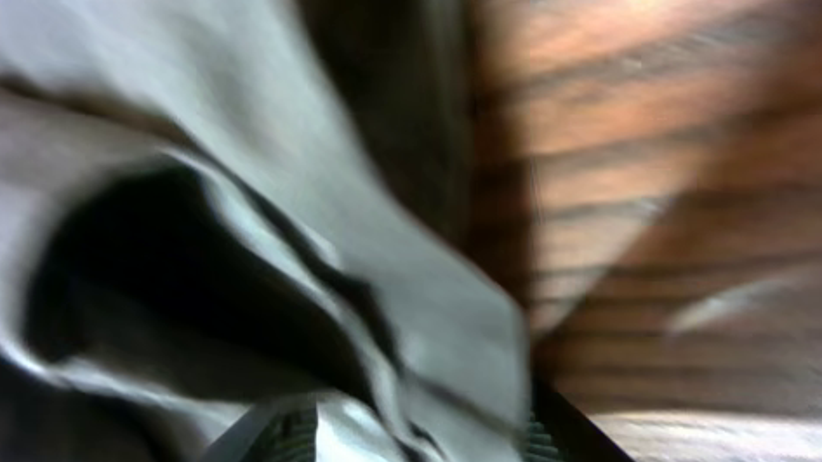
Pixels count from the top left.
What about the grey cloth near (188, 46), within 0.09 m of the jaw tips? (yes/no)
Yes.
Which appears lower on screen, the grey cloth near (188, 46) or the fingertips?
The fingertips.
